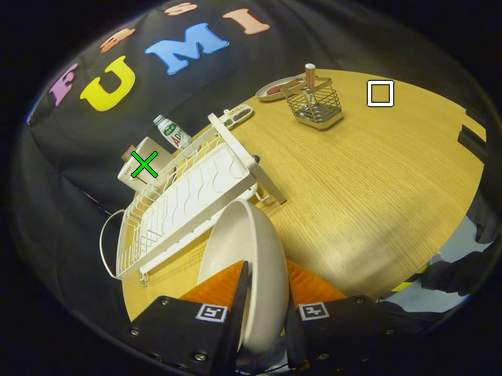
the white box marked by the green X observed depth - 404 mm.
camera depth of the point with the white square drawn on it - 270 mm.
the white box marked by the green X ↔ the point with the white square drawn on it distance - 654 mm.
